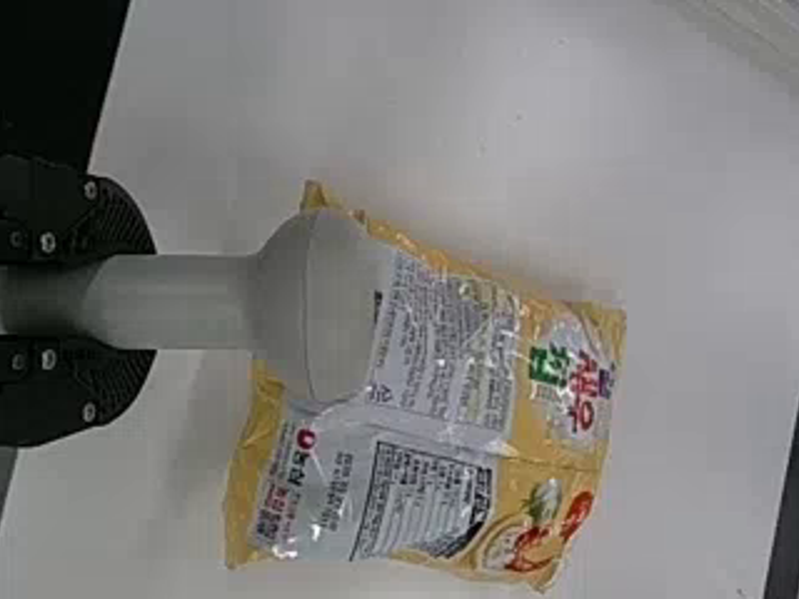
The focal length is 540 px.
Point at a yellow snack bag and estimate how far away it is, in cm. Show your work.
Location: (433, 472)
Endpoints: (395, 557), (463, 263)
Apparent size = √((463 - 395)² + (557 - 263)²) = 302 px
True size ≈ 15.3 cm
Depth = focal length · true size / apparent size = 540 · 15.3 / 302 = 27.4 cm
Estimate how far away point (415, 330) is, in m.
0.26
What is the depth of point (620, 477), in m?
0.40
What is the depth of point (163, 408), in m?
0.28
